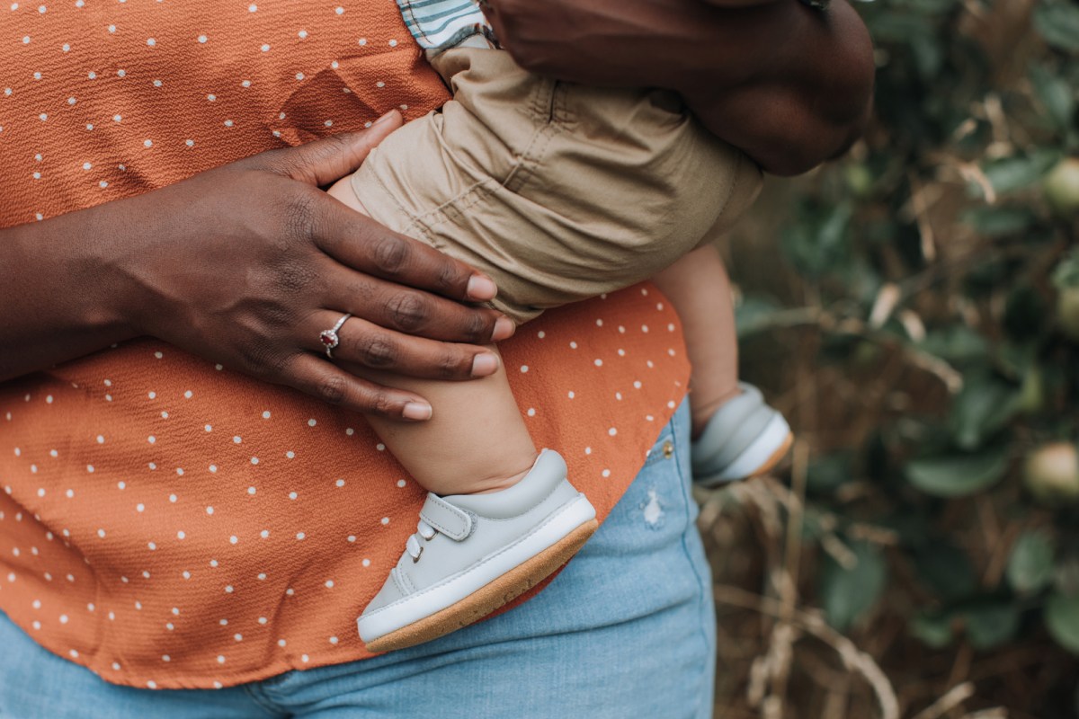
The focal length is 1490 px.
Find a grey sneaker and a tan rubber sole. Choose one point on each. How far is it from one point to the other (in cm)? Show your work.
Grey sneaker: at (478, 555), depth ≈ 64.7 cm
Tan rubber sole: at (487, 595), depth ≈ 64.4 cm
Offset in the image plane ≈ 1.7 cm
Depth offset = 64.7 - 64.4 = 0.3 cm
Straight-line distance = √(offset in the image plane² + depth offset²) = √(1.7² + 0.3²) = 1.7 cm
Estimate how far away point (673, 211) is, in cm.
65.4
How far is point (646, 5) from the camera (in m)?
0.60
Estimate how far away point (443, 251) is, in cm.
65.3
